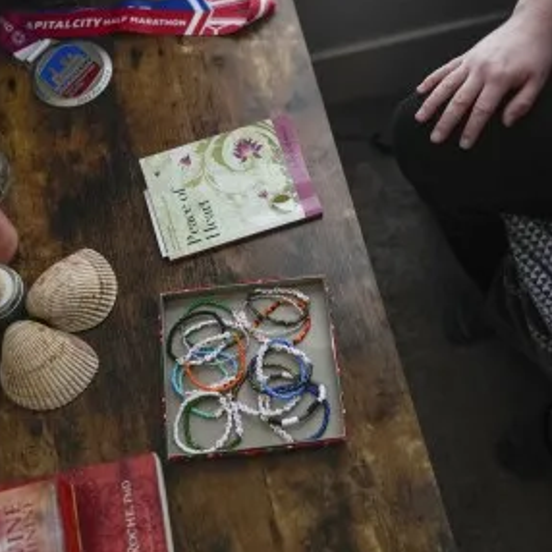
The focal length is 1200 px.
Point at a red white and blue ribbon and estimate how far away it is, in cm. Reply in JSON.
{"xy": [138, 18], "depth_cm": 122.6}
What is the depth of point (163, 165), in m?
1.136
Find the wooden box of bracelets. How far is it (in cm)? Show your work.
Position in the image: (249, 369)
Edges: (166, 406), (332, 334)
Size in pixels = √((332 − 166)² + (406 − 334)²) = 181 px
Physical size ≈ 15.4 cm
Depth = focal length × physical size ÷ size in pixels = 1200 × 15.4 ÷ 181 = 102.1 cm
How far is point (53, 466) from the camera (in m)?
1.007
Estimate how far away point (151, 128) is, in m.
1.165
